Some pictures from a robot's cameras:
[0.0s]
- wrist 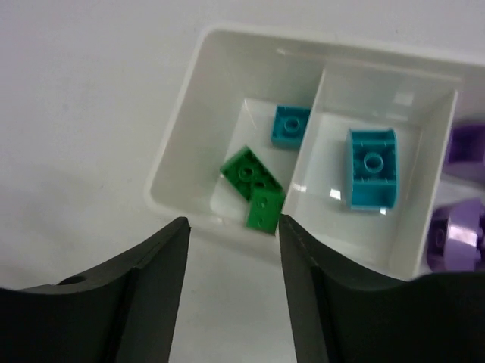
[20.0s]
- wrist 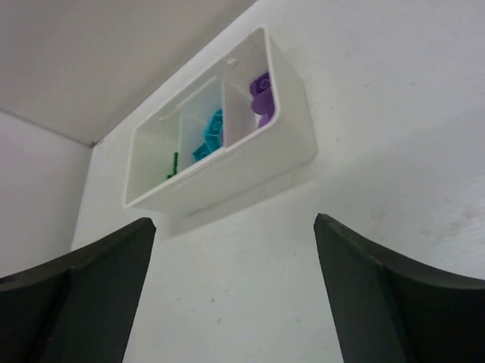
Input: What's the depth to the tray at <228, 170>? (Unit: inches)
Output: Roughly 13 in.
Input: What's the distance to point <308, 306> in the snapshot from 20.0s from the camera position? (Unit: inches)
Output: The camera is 11 in from point <308, 306> in the snapshot from 20.0s.
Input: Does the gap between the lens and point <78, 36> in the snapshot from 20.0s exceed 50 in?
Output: Nope.
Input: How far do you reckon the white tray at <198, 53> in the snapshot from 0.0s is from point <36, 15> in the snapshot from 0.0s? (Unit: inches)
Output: Approximately 13 in.
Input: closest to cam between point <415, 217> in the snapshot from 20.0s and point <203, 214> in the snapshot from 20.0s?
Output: Point <415, 217> in the snapshot from 20.0s is nearer.
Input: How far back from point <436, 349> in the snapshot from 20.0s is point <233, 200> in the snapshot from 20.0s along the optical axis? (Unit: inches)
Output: The gap is 13 in.
